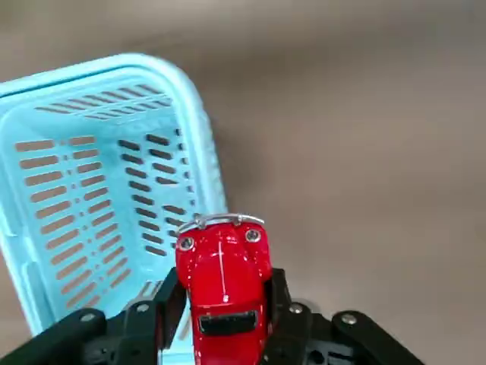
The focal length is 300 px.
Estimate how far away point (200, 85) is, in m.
0.41
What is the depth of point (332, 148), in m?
0.41
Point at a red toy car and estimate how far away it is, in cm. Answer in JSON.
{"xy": [223, 266], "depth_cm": 12.7}
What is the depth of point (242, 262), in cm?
12.9
